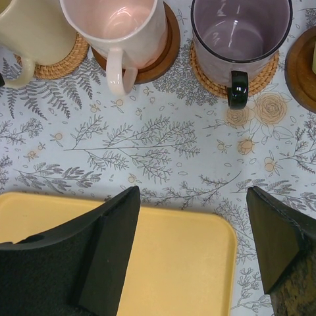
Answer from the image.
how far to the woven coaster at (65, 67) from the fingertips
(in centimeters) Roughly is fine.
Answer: It's 27 cm.
